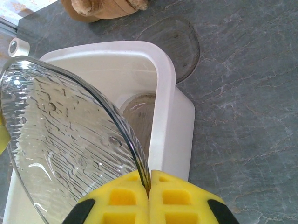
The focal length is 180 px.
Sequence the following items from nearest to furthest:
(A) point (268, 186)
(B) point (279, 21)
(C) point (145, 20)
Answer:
(A) point (268, 186) < (B) point (279, 21) < (C) point (145, 20)

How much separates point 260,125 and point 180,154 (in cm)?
13.2

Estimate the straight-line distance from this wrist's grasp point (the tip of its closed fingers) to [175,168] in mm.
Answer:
159

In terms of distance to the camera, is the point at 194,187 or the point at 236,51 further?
the point at 236,51

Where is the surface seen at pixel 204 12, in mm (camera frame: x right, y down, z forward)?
(102, -187, 345)

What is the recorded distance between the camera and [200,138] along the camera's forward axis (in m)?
0.317

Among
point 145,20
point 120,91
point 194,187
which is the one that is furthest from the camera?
point 145,20

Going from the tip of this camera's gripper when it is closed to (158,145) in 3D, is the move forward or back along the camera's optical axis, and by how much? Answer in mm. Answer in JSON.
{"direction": "forward", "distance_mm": 66}

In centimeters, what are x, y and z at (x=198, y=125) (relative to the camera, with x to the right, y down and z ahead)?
(8.5, 2.6, 32.1)

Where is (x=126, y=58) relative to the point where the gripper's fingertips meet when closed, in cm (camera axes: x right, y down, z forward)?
(-2.8, -9.3, 10.8)

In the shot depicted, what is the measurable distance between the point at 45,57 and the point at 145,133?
0.209m

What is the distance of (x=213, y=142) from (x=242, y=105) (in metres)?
0.076

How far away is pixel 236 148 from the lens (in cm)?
28.8

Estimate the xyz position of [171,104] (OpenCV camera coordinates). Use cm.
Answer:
(1.8, -0.5, 16.3)

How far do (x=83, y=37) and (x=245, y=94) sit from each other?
1.435 feet

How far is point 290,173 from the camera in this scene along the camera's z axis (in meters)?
0.252

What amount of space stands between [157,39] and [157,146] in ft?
0.953

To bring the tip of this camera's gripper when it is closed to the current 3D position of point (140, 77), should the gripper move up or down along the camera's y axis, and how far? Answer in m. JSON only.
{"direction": "up", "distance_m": 0.084}

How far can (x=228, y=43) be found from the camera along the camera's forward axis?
316 mm

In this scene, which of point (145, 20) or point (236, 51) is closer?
point (236, 51)

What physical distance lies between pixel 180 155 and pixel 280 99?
0.566 feet

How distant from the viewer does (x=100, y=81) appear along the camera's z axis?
1.055 ft

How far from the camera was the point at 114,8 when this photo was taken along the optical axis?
381 millimetres

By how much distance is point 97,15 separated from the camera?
0.410 metres

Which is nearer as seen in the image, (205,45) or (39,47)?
(205,45)

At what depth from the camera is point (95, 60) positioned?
0.233 m

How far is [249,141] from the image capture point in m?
0.281
